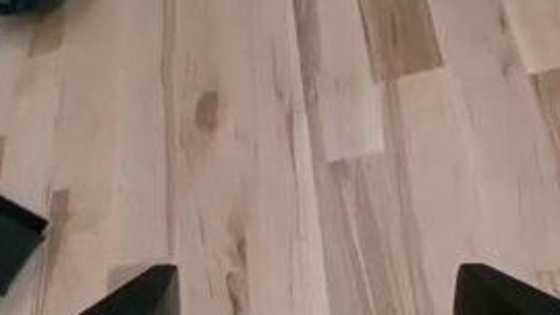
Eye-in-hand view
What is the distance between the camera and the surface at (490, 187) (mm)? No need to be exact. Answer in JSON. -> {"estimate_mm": 366}
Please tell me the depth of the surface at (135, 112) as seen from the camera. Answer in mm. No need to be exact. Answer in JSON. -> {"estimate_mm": 462}
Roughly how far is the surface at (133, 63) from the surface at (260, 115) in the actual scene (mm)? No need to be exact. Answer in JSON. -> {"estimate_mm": 115}
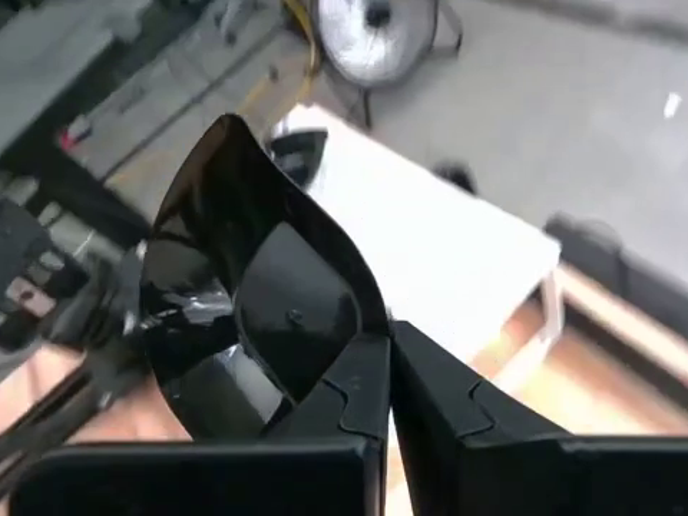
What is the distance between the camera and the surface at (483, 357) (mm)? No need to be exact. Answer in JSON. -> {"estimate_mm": 423}
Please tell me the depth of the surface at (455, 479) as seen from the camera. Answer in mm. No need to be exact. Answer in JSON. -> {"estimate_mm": 60}
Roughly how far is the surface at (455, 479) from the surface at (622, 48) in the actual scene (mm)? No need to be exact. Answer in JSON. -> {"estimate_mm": 2035}
